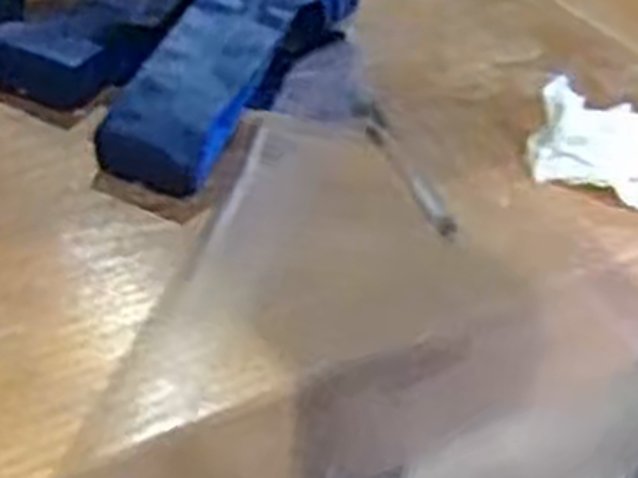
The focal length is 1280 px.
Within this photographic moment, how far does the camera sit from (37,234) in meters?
0.627

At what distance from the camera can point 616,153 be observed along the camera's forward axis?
0.686 metres

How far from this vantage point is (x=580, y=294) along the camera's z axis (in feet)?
2.200

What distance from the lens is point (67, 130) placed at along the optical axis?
2.306ft

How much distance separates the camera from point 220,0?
71.2 cm

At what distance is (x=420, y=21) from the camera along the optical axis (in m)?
0.833

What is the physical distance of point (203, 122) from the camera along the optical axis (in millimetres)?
672

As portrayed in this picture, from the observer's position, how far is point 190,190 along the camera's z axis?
0.663 metres

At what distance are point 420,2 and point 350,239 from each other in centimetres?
27.2

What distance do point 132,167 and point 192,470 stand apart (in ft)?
0.612

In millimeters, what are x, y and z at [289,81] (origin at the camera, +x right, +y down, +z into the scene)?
(-18, -88, 734)

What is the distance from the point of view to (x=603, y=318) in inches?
26.41

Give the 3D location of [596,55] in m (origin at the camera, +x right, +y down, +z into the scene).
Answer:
(0.175, -0.115, 0.838)

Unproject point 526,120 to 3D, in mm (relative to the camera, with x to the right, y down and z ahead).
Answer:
(119, -68, 758)
